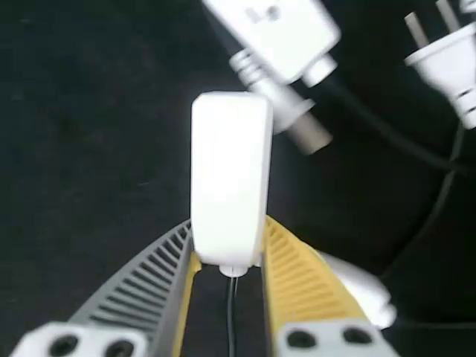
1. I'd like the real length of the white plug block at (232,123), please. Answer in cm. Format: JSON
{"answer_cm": 6.0}
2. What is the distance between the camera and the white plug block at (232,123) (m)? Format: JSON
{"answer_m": 0.095}
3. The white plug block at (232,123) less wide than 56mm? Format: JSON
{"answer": true}
